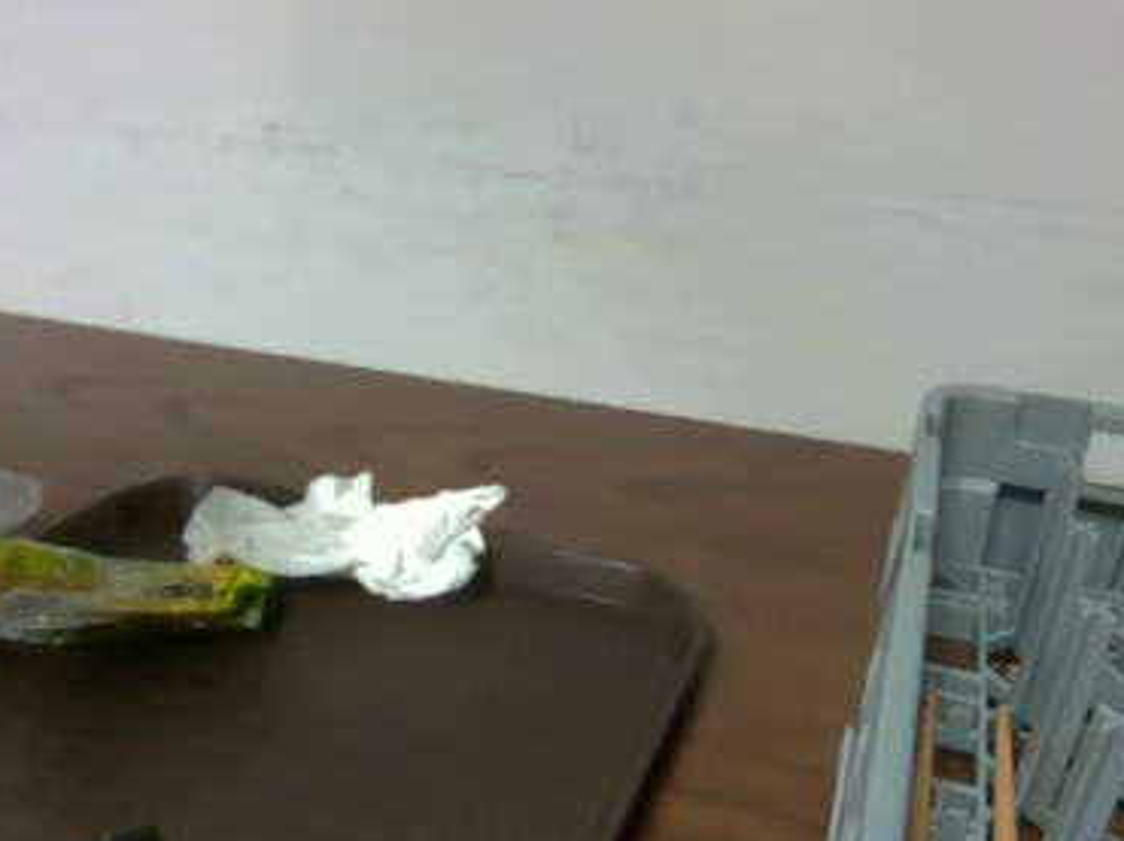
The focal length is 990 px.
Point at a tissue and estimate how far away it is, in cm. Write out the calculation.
Position in the image: (402, 544)
Edge pixels: (191, 520), (484, 546)
Apparent size = √((484 - 191)² + (546 - 520)²) = 294 px
Real size ≈ 12.2 cm
Depth = focal length × real size / apparent size = 990 × 12.2 / 294 = 41.1 cm
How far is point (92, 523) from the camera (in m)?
0.46
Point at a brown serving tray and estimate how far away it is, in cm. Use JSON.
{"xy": [384, 760], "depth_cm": 34.5}
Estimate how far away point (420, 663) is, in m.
0.40
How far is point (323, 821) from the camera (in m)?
0.32
